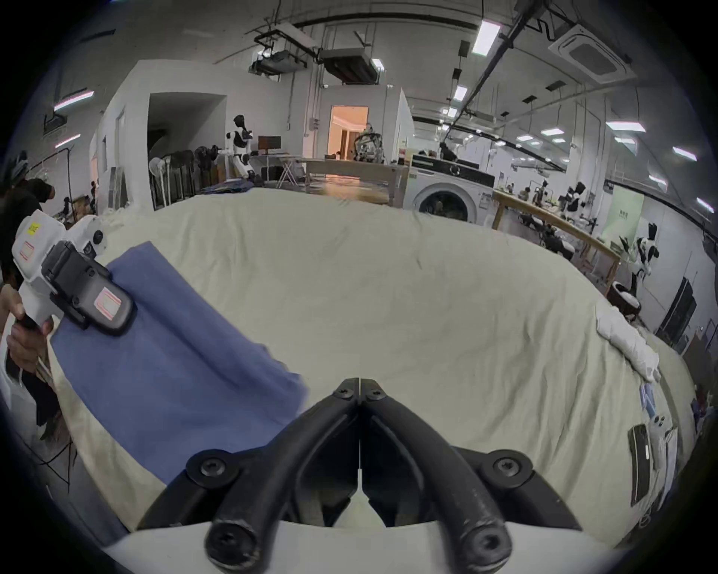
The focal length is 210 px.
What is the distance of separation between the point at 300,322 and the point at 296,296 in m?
0.056

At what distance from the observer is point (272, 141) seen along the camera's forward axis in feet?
14.302

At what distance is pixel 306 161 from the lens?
1.424 m

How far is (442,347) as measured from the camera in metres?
0.265

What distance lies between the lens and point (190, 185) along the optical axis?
3345mm

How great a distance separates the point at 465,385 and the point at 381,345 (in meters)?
0.118

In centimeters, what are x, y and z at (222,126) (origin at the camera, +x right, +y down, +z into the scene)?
(-300.5, -355.6, 315.3)

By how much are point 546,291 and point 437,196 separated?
108.2cm

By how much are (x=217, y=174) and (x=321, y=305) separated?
5.118m

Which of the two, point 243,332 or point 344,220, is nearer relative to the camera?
point 243,332

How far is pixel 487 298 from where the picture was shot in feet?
1.199

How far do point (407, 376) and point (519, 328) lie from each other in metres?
0.240

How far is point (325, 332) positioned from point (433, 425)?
0.171 m

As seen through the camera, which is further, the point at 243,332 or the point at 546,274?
the point at 546,274

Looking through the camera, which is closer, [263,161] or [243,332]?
[243,332]

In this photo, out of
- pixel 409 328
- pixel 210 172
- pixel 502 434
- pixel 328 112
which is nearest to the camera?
pixel 502 434

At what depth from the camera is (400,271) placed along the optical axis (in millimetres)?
408

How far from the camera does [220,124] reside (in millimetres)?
3133

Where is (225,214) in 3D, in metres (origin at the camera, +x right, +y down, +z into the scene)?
(-0.441, -0.240, 0.591)

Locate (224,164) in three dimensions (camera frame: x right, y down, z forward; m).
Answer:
(-3.063, -2.796, 3.682)

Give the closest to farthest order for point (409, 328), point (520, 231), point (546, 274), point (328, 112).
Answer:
point (409, 328), point (546, 274), point (520, 231), point (328, 112)

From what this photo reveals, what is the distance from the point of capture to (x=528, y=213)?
3.680 ft

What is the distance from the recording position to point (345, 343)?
25.8 centimetres
